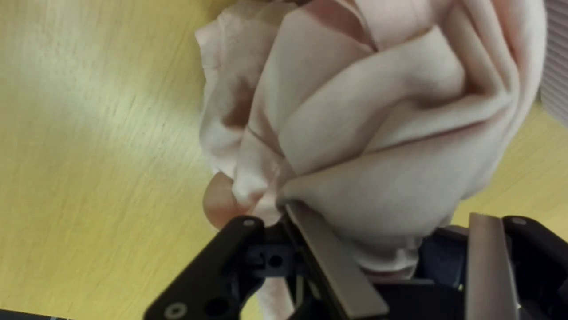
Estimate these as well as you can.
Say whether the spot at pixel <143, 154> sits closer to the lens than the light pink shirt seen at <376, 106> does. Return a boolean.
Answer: false
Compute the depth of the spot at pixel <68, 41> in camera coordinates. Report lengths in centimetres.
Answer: That's 17.9 cm.
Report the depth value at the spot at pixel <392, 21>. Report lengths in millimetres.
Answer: 118 mm from the camera.
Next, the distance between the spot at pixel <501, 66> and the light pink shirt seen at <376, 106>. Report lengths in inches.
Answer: That's roughly 1.7 in.
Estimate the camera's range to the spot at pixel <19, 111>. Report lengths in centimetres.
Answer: Somewhere near 20.2 cm.
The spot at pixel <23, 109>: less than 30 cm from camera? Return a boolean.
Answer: true
